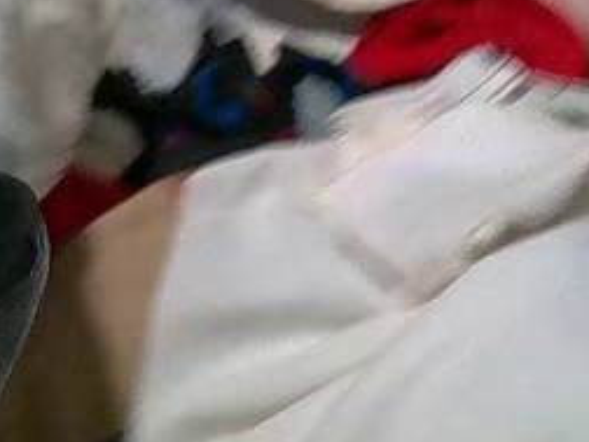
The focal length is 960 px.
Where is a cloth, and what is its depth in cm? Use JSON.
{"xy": [412, 40], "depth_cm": 39.3}
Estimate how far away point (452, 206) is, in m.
0.243
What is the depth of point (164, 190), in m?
0.264
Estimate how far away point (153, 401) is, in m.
0.225
